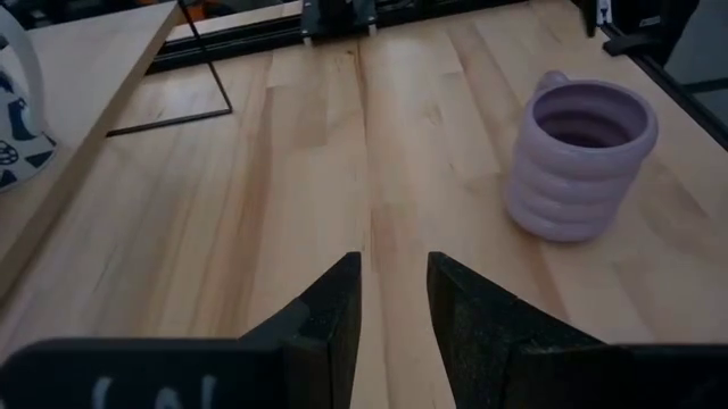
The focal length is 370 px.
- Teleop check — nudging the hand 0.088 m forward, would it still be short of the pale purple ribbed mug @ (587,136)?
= Yep.
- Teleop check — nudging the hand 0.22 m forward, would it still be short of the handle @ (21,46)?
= Nope.
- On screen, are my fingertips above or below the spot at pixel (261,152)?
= Below.
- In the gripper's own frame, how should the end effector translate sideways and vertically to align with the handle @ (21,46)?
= 0.207 m to the left, 0.071 m up.
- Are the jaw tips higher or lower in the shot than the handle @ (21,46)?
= Lower.
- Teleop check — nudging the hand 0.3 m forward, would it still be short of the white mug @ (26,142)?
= Nope.
